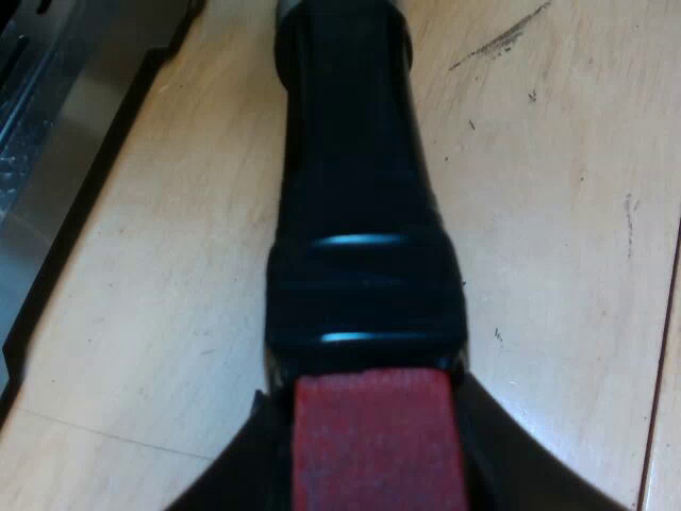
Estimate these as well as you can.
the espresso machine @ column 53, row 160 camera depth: 26.6 centimetres
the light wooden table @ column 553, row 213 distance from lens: 28.3 centimetres
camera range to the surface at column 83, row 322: 28.4 centimetres
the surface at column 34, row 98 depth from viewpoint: 26.5 centimetres
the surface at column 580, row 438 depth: 24.5 centimetres
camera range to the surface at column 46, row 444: 26.4 centimetres
